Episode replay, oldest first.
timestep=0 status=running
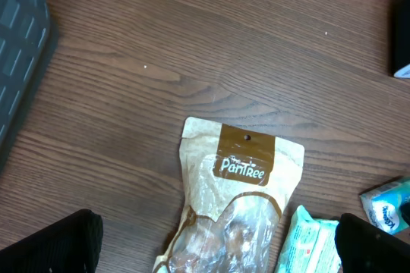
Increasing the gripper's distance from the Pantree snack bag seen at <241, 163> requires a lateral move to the left.
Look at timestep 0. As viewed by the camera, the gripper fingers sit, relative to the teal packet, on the left.
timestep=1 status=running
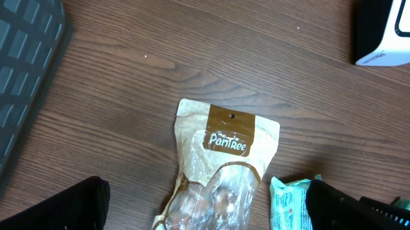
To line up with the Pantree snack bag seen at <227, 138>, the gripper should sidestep right.
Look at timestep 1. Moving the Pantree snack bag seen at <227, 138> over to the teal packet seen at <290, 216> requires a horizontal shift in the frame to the right.
